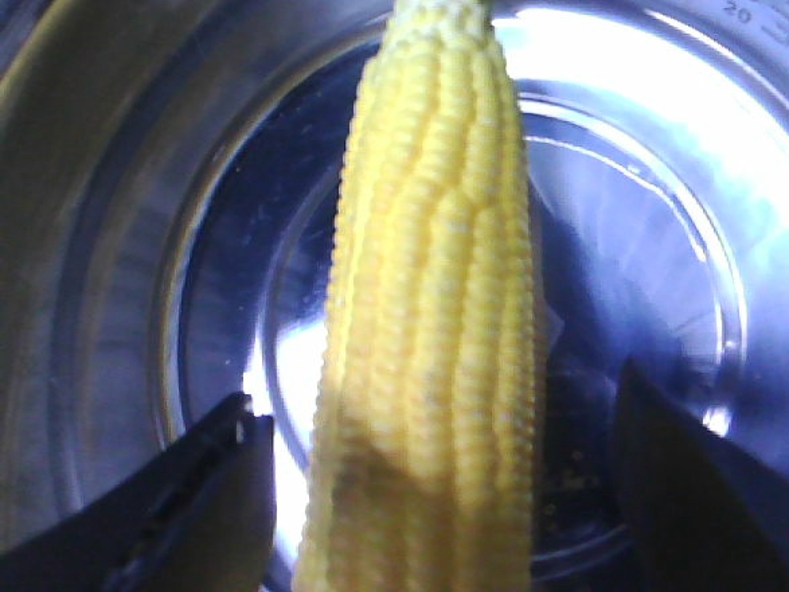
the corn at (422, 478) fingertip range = 11 mm.
